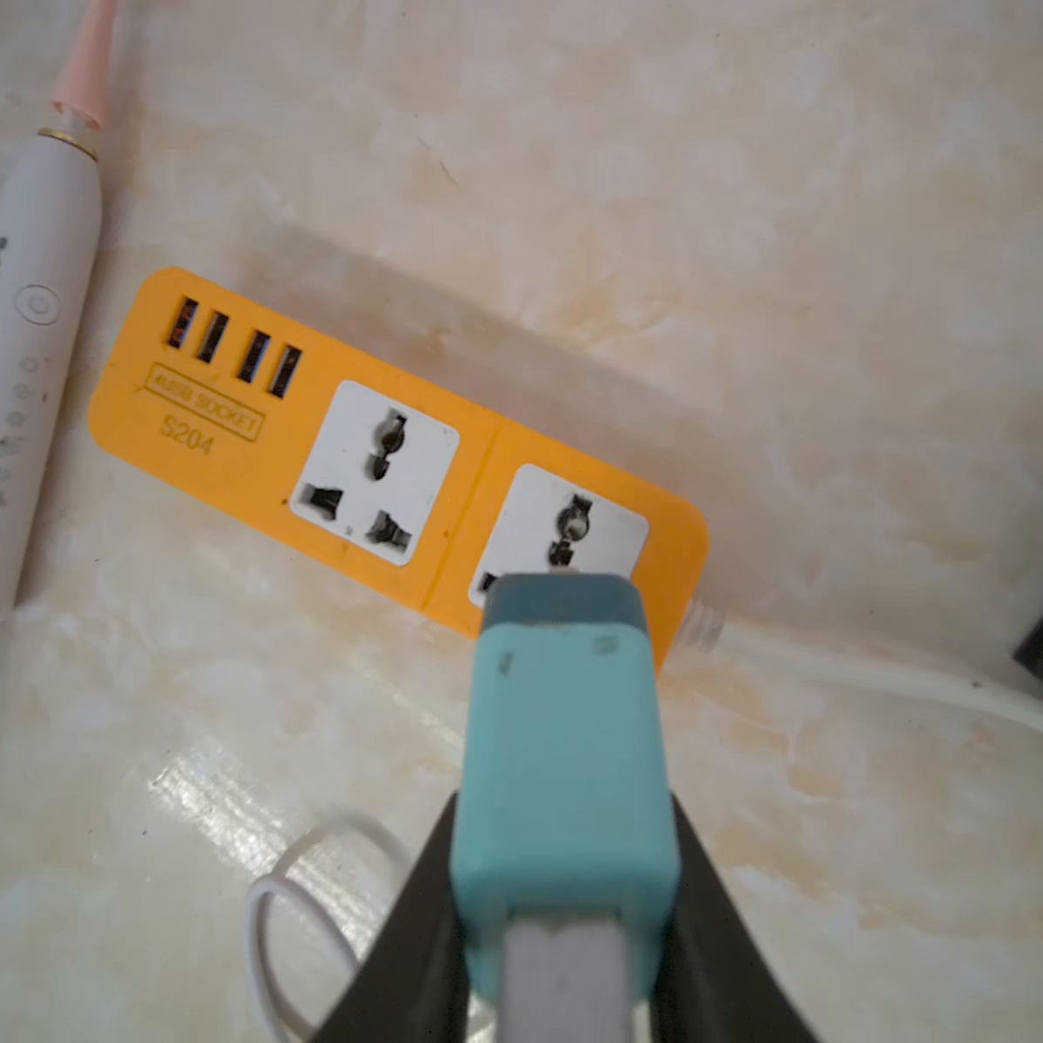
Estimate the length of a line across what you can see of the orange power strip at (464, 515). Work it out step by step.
Real size ≈ 15.5 cm
Edges: (111, 354), (682, 615)
Size in the image = √((682 - 111)² + (615 - 354)²) = 628 px
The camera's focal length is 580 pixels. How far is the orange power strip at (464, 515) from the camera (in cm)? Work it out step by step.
Distance from the camera = focal length × real size / size in the image = 580 × 15.5 / 628 = 14.3 cm
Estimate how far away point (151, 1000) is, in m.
0.168
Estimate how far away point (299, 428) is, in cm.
14.4
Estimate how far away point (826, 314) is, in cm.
16.2
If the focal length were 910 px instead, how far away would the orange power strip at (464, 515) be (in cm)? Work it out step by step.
Distance from the camera = focal length × real size / size in the image = 910 × 15.5 / 628 = 22.5 cm
